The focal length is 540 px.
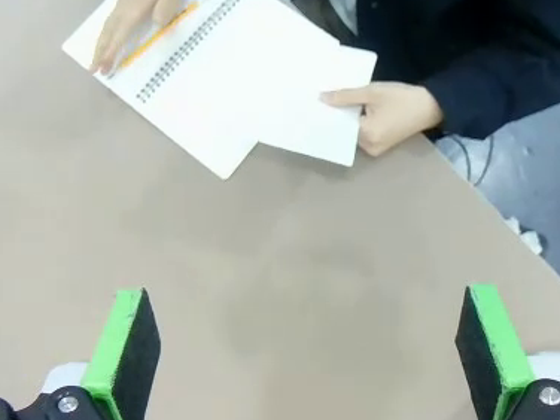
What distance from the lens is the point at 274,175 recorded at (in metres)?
0.581

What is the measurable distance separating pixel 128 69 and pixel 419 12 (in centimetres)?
36.1

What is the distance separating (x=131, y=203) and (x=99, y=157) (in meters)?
0.069

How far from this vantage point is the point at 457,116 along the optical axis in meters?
0.551

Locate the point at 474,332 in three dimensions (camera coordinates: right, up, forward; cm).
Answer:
(4.5, -2.9, 11.9)

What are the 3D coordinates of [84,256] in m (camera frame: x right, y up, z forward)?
(-0.217, -0.053, 0.573)

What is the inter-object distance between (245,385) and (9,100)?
440 mm

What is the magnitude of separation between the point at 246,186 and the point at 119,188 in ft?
0.467

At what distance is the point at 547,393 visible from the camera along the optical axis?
0.090 meters

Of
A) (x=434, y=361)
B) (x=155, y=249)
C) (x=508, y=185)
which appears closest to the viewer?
(x=434, y=361)

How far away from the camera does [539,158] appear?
1.474 metres

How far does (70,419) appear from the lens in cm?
9.0

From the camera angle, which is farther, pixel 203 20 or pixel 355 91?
pixel 203 20

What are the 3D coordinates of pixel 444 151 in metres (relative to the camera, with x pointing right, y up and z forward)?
(0.466, 0.166, 1.486)

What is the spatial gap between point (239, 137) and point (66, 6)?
0.993ft

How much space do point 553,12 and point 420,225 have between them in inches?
10.77

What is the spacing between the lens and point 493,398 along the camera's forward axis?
101 mm

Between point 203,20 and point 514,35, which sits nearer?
point 514,35

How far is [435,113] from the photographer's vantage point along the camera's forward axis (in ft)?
1.795

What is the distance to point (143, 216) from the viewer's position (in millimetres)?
579

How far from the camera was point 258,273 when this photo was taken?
56.2 centimetres

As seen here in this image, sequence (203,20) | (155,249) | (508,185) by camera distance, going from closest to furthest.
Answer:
(155,249)
(203,20)
(508,185)
